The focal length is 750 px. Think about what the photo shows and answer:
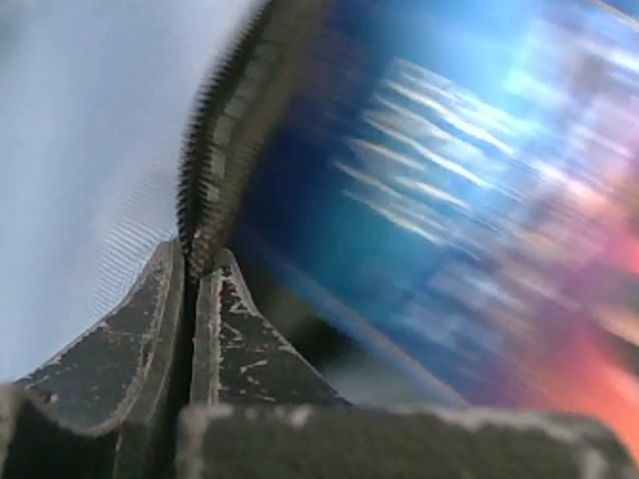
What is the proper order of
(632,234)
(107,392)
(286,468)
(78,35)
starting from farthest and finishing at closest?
1. (78,35)
2. (632,234)
3. (107,392)
4. (286,468)

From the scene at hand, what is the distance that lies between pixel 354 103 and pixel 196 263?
0.124 m

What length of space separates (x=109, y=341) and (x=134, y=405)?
0.023m

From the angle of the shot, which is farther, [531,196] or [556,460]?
[531,196]

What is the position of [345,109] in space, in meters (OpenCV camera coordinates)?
(0.008, -0.042, 0.239)

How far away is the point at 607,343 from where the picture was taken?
238mm

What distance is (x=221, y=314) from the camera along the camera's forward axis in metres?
0.104

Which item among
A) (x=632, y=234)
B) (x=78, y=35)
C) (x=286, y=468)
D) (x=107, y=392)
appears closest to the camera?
(x=286, y=468)

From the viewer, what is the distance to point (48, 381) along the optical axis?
79 mm

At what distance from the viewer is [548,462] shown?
35mm

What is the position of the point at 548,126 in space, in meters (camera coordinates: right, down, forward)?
(0.068, -0.034, 0.231)

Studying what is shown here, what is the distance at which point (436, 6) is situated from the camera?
225mm

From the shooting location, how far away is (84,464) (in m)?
0.045

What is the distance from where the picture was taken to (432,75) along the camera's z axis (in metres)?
0.232

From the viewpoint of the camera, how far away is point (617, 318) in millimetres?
235

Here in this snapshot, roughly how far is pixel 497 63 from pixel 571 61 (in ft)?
0.068

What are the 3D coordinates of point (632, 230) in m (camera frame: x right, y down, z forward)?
(0.090, -0.003, 0.229)

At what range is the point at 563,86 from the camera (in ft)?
0.741

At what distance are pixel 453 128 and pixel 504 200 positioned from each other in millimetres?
27

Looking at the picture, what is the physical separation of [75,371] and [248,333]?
24mm

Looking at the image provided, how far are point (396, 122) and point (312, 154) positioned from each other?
0.029 meters

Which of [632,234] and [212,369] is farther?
[632,234]
